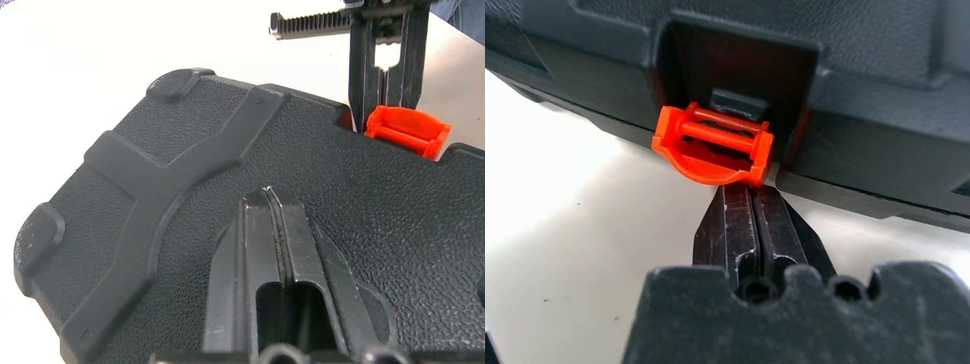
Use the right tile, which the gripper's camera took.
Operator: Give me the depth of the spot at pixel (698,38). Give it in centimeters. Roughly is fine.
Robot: Roughly 6 centimeters.
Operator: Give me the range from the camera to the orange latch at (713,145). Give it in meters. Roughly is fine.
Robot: The camera is 0.07 meters from the orange latch at (713,145).
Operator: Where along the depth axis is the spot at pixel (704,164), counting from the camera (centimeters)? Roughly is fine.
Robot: Roughly 7 centimeters.
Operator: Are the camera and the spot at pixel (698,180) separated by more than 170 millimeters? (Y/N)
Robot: N
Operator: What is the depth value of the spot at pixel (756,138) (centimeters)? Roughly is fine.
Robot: Its depth is about 7 centimeters.
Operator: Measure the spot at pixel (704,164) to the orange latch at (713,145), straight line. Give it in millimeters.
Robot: 6 millimeters
